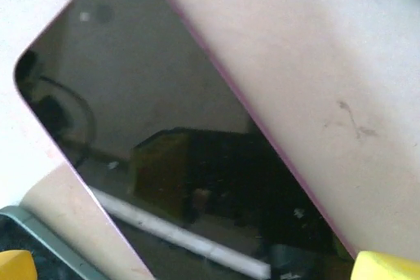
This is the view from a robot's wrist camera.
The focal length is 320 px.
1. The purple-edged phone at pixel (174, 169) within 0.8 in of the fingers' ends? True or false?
false
